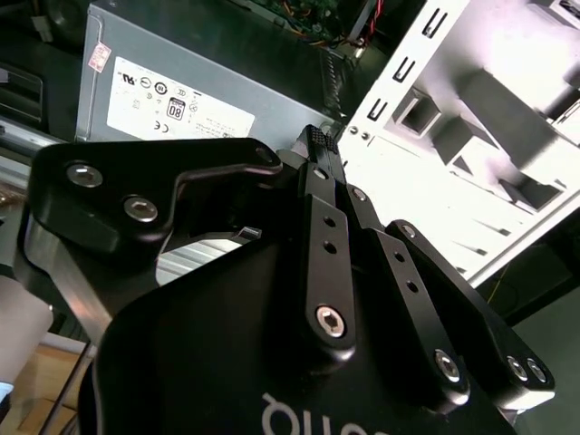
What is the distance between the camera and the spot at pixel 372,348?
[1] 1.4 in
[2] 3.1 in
[2] 3.1 in
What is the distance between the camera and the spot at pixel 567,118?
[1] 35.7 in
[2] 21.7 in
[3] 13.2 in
[3] 13.2 in
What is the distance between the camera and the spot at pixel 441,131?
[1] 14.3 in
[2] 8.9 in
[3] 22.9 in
[1] 14.3 in
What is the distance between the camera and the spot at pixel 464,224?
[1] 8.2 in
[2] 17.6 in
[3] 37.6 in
[2] 17.6 in
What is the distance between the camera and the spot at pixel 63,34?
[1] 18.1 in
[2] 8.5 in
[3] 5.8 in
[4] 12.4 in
[4] 12.4 in
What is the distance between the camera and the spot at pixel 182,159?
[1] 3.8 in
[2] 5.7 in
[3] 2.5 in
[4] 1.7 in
[1] 3.8 in
